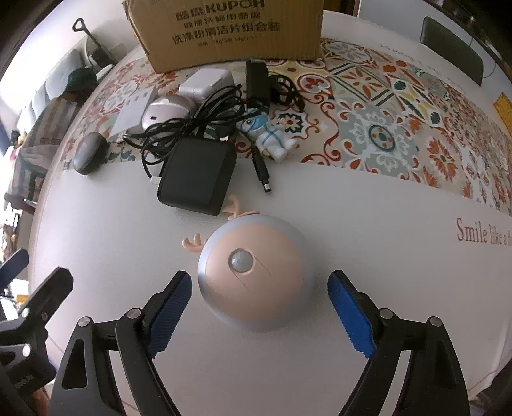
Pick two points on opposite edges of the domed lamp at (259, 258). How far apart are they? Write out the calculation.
Actual size ≈ 6.5 cm
Endpoints: (210, 307), (293, 226)
Apparent size = sqrt((293 - 210)^2 + (307 - 226)^2) = 116 px
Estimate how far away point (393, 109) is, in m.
0.160
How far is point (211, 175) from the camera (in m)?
0.121
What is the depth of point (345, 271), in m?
0.125
